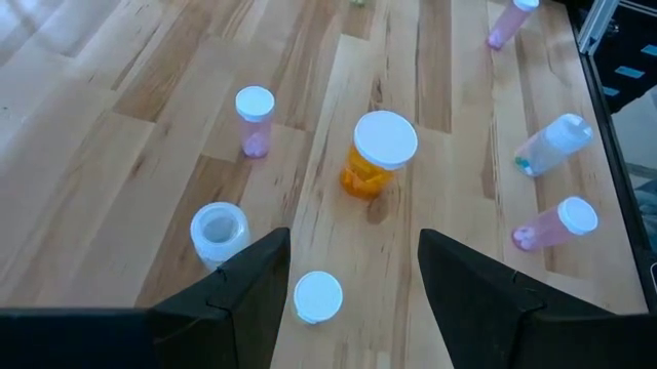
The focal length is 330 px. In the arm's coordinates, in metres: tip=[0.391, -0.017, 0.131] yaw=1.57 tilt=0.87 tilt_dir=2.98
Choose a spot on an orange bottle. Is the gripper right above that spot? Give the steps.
Orange bottle: at (384, 147)
Going straight down, the gripper lands at: (323, 293)
Offset right in the image ≈ 0.040 m
Offset up in the image ≈ 0.097 m
Image right, in the arm's axes = (cos(yaw), sin(yaw)) = (cos(1.57), sin(1.57)) = (0.001, 1.000)
Image up, in the arm's axes = (-sin(yaw), cos(yaw)) = (-1.000, 0.001)
Move = offset right · image right + offset up · image up = 0.040 · (0.001, 1.000) + 0.097 · (-1.000, 0.001) = (-0.097, 0.040) m
Goal = tip + move = (0.391, -0.017) + (-0.097, 0.040) = (0.294, 0.023) m
Distance to move = √((-0.097)² + 0.040²) = 0.105 m
Lined up (within 0.02 m)? 0.105 ≥ 0.02, so no
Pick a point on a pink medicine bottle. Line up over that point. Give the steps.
Pink medicine bottle: at (254, 98)
Going straight down, the gripper lands at: (323, 293)
Offset right in the image ≈ -0.051 m
Offset up in the image ≈ 0.129 m
Image right, in the arm's axes = (cos(yaw), sin(yaw)) = (cos(1.57), sin(1.57)) = (0.001, 1.000)
Image up, in the arm's axes = (-sin(yaw), cos(yaw)) = (-1.000, 0.001)
Move = offset right · image right + offset up · image up = -0.051 · (0.001, 1.000) + 0.129 · (-1.000, 0.001) = (-0.129, -0.051) m
Goal = tip + move = (0.391, -0.017) + (-0.129, -0.051) = (0.262, -0.068) m
Distance to move = √((-0.129)² + (-0.051)²) = 0.139 m
Already lined up (within 0.02 m)? 0.139 ≥ 0.02, so no
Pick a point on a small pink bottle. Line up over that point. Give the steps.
Small pink bottle: at (569, 220)
Going straight down, the gripper lands at: (323, 293)
Offset right in the image ≈ 0.178 m
Offset up in the image ≈ 0.056 m
Image right, in the arm's axes = (cos(yaw), sin(yaw)) = (cos(1.57), sin(1.57)) = (0.001, 1.000)
Image up, in the arm's axes = (-sin(yaw), cos(yaw)) = (-1.000, 0.001)
Move = offset right · image right + offset up · image up = 0.178 · (0.001, 1.000) + 0.056 · (-1.000, 0.001) = (-0.056, 0.178) m
Goal = tip + move = (0.391, -0.017) + (-0.056, 0.178) = (0.335, 0.161) m
Distance to move = √((-0.056)² + 0.178²) = 0.187 m
Already lined up (within 0.02 m)? 0.187 ≥ 0.02, so no
